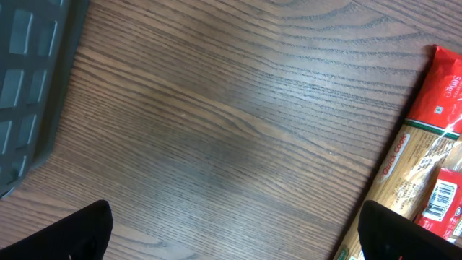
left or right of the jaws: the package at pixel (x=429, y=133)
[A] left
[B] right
B
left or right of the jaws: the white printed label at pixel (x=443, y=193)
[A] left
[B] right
B
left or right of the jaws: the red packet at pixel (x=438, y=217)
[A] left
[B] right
B
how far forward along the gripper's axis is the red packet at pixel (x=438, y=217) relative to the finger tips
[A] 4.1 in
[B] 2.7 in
B
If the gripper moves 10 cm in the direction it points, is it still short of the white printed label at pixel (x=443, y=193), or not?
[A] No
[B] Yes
A
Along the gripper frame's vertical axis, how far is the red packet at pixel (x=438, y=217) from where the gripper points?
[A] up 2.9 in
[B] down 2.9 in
B
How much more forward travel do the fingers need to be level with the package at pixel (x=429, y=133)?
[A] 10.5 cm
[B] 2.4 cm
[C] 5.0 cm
A
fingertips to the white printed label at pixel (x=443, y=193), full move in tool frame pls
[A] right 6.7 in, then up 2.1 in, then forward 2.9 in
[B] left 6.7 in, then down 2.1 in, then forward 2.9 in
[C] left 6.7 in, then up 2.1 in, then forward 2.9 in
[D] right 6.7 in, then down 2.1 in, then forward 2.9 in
D
